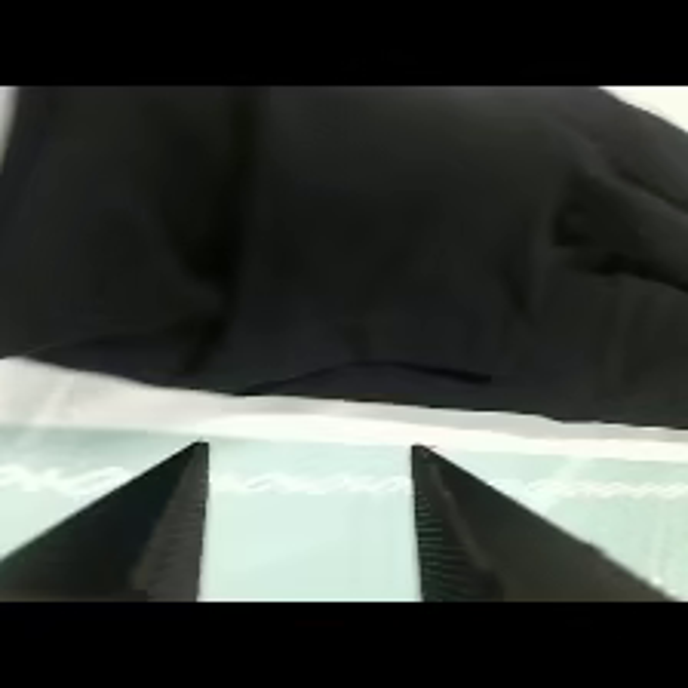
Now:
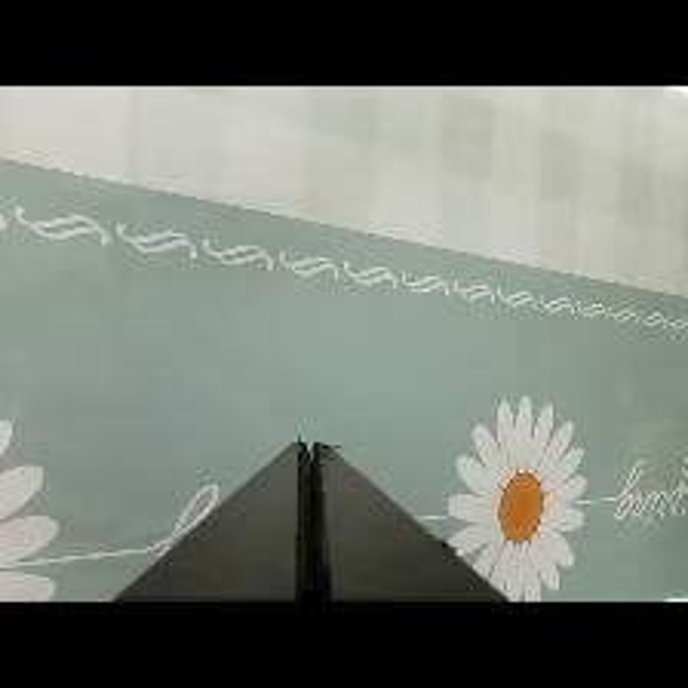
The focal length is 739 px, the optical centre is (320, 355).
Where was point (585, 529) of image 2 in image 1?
out of view
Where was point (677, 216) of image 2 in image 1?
out of view
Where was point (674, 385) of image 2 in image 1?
out of view
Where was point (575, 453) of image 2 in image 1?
out of view
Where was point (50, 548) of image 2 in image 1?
out of view
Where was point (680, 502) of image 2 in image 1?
out of view
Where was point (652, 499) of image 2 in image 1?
out of view
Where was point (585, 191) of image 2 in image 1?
out of view
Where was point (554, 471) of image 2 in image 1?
out of view
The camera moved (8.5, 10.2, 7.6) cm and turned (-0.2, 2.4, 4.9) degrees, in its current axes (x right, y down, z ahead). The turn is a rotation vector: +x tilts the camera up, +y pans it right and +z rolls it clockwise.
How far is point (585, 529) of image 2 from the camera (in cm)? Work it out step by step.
In image 1: out of view, so can't triangulate
Depth by eye: about 43.1 cm
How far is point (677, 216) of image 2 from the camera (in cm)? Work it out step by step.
In image 1: out of view, so can't triangulate
Depth by eye: about 48.1 cm
